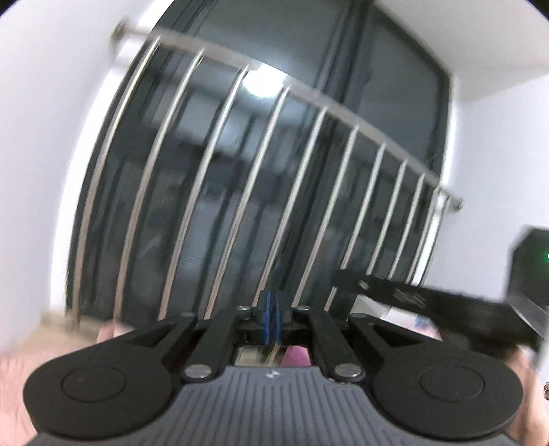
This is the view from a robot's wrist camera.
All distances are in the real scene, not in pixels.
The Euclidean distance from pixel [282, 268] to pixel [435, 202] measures 0.77 m.
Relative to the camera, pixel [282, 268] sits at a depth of 0.86 m.
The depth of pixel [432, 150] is 1.07 m.
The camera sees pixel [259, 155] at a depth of 0.68 m.
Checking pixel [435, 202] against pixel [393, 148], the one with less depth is pixel [393, 148].
